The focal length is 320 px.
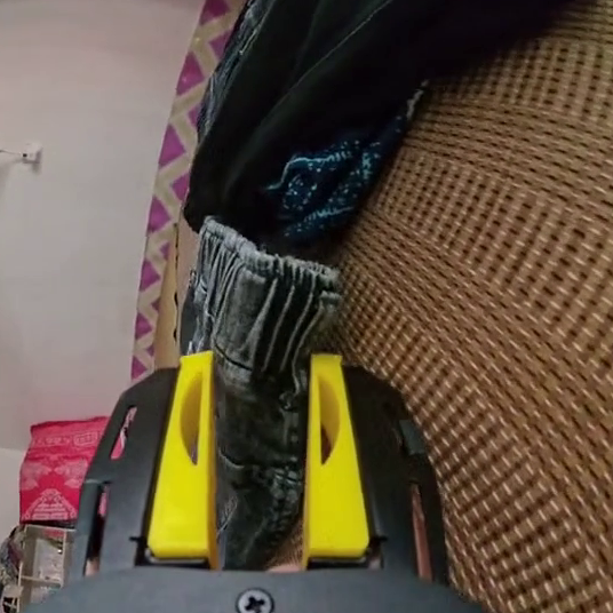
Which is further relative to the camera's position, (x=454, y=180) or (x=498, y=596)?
(x=454, y=180)

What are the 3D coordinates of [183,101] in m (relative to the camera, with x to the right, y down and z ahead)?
(-0.692, -1.271, 1.687)

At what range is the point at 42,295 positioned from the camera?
2.044 meters

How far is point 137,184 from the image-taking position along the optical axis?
1912 millimetres

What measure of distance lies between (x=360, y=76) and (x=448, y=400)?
239 mm

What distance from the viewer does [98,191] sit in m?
1.842

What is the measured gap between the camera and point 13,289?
1.912 metres

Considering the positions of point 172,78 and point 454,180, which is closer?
point 454,180

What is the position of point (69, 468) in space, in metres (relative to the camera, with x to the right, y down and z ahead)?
(-2.367, 1.562, 2.399)

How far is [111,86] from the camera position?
4.980 feet

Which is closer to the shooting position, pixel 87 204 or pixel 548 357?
pixel 548 357

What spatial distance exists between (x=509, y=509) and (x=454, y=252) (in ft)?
0.486

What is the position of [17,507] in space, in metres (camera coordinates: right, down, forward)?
(-3.201, 2.139, 2.184)

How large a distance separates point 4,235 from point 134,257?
3.470ft

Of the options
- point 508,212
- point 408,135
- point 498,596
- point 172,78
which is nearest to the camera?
point 498,596

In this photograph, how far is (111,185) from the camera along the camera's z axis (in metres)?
1.854

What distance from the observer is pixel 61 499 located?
2.141 metres

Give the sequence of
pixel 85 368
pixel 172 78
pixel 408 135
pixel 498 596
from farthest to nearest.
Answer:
pixel 85 368 → pixel 172 78 → pixel 408 135 → pixel 498 596

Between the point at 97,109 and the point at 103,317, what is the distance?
159.8cm

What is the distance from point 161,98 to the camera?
1.661 meters

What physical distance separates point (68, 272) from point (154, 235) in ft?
2.525

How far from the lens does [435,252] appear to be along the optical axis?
208 mm
